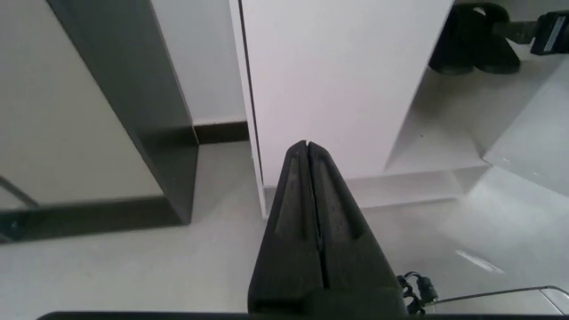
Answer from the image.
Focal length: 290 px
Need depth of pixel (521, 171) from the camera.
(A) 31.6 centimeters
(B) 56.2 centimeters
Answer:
(B)
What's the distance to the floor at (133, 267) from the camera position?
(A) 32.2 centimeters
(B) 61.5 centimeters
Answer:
(B)
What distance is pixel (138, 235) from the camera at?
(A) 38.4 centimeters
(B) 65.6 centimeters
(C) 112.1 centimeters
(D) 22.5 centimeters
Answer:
(B)
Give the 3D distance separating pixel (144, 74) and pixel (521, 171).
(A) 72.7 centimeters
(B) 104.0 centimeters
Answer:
(A)
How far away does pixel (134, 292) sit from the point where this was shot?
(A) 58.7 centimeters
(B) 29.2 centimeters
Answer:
(A)
